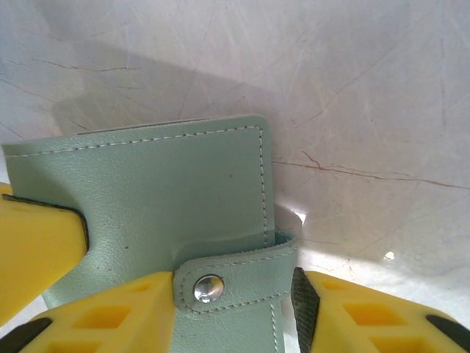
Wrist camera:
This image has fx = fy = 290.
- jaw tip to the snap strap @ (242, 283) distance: 0.2 centimeters
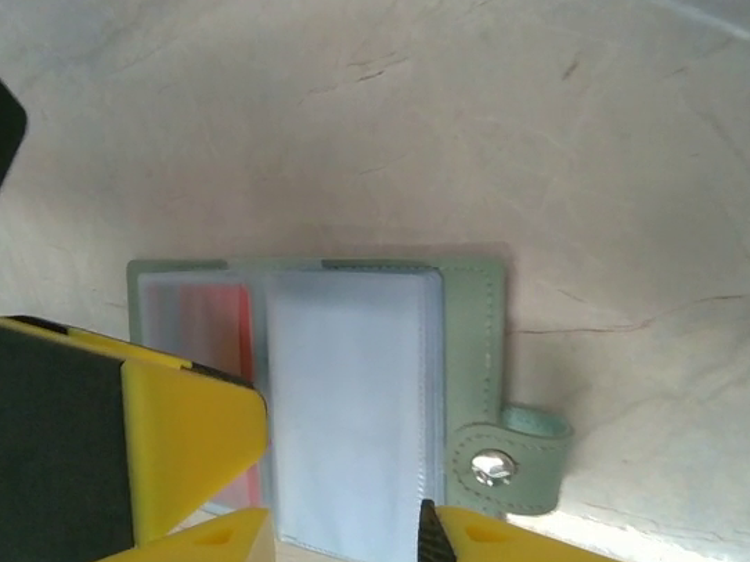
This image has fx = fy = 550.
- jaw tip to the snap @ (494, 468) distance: 7.3 centimeters
